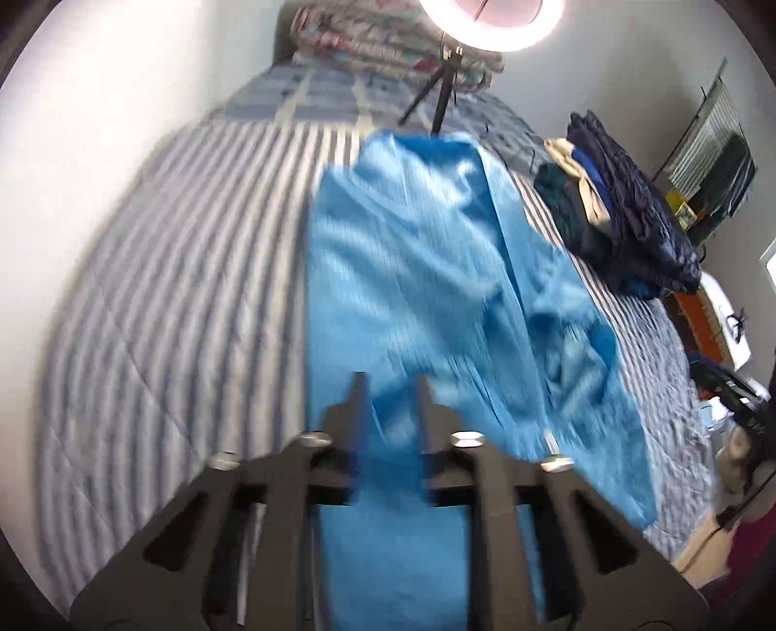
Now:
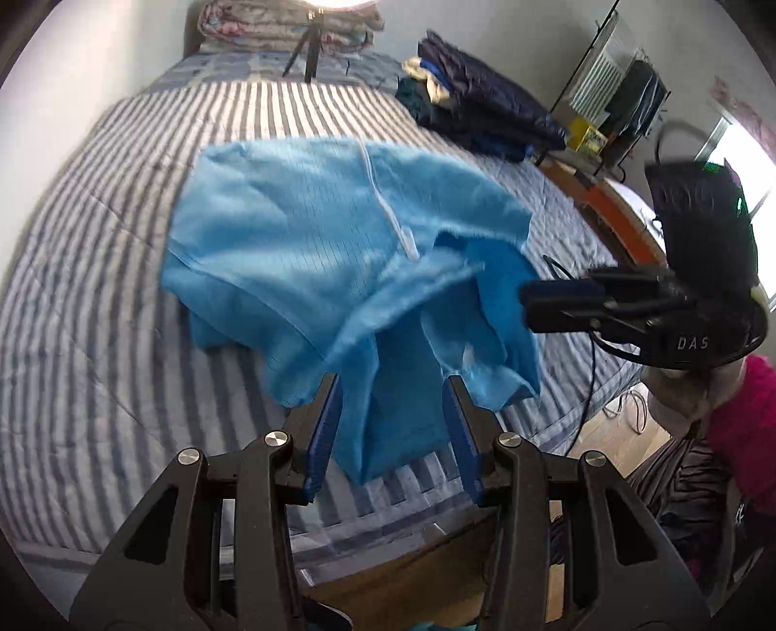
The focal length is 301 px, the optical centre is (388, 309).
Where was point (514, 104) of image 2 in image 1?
[673, 247]
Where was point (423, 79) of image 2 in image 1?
[575, 176]
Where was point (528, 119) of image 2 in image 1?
[679, 264]
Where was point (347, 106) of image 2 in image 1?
hidden
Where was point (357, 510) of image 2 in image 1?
out of view
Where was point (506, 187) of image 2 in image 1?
[643, 353]
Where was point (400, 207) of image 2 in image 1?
hidden
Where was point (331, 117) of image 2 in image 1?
hidden
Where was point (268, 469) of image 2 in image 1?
on the gripper
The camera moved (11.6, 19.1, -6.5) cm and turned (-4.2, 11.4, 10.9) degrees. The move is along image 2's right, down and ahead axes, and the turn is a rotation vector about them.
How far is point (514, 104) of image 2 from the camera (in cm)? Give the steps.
In image 1: (673, 247)
Lens distortion: too large to triangulate
Depth: about 43.6 cm
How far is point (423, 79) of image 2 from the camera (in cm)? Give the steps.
In image 1: (575, 176)
Lens distortion: too large to triangulate
Depth: about 51.6 cm
